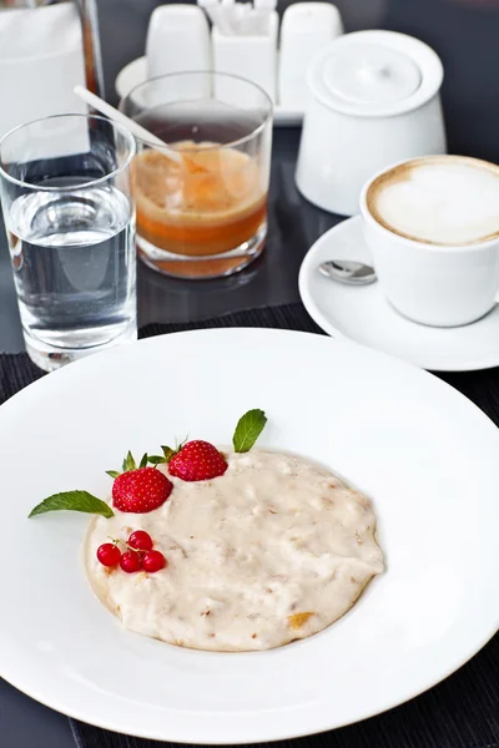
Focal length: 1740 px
What is the depth value of the glass with iced drink at pixel (205, 177) in centimetres? -> 92.6
Camera distance of the teaspoon at pixel (348, 272) in centimetres? -> 93.7
Which one is closer up, the red strawberry at pixel (141, 490) or the sugar bowl lid at pixel (374, 74)? -> red strawberry
